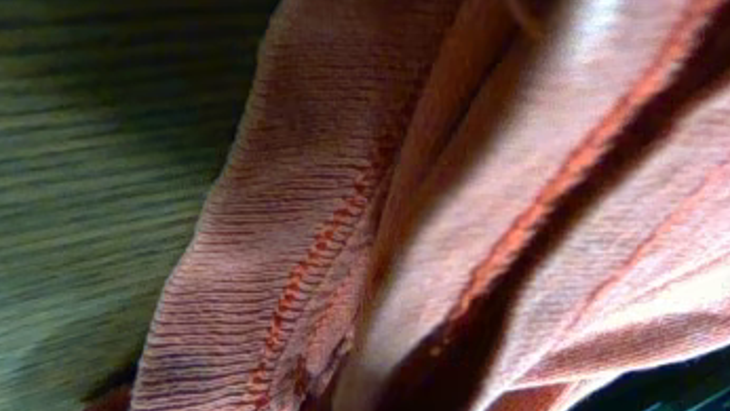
Tell me how far it is between the surface at 336,294 and the surface at 36,131. A rough figure will do.
Answer:
~2 in
Range to the surface at 682,403? A rough figure will do.
Answer:
Its depth is about 14 in.
I'm checking: the surface at 336,294 further than 9 in from the camera? Write 1 for yes and 0 for no.
Answer:
0
what's the gap in depth from the surface at 79,72 to the surface at 699,369
A rough figure will do.
Answer:
12 in more distance.
